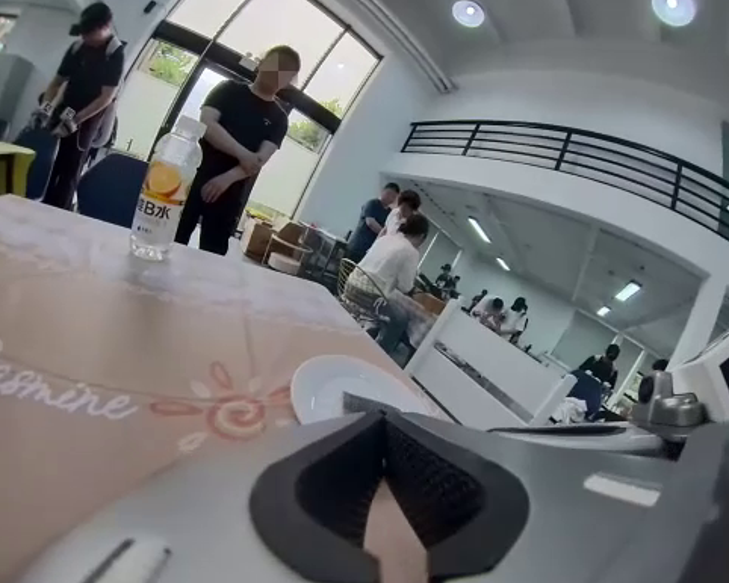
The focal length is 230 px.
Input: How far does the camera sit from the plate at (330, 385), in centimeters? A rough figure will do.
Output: 22
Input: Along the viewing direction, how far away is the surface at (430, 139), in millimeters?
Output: 3795
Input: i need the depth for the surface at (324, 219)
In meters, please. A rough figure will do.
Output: 4.10
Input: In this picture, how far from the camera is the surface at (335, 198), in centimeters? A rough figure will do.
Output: 404
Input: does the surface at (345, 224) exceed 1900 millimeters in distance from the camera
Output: yes
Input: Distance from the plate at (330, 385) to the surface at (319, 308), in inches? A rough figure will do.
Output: 8
